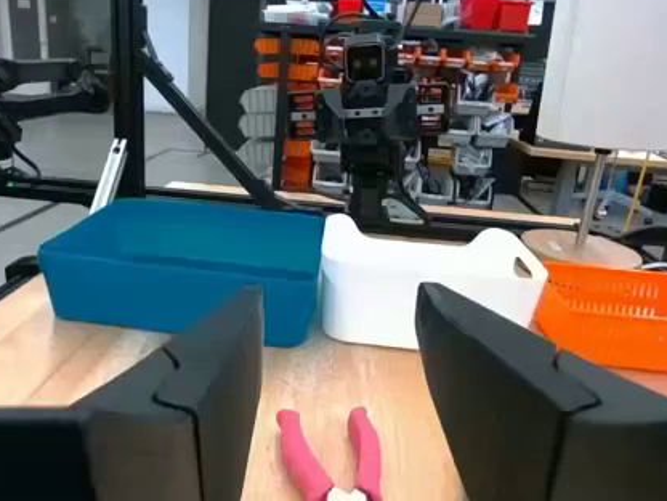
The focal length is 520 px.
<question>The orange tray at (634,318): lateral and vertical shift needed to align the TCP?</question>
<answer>Right 273 millimeters, then down 175 millimeters</answer>
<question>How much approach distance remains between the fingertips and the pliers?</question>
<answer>129 millimeters</answer>
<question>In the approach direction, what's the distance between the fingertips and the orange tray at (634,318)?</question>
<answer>272 millimeters</answer>
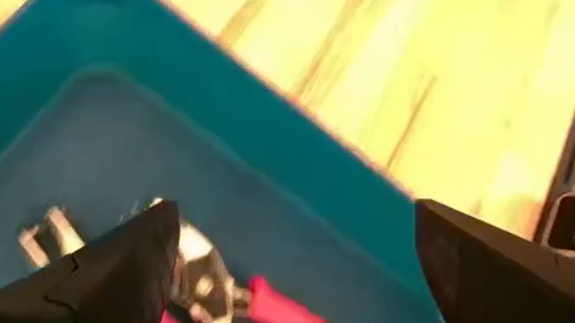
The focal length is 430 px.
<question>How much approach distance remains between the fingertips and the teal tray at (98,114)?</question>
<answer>92 millimeters</answer>
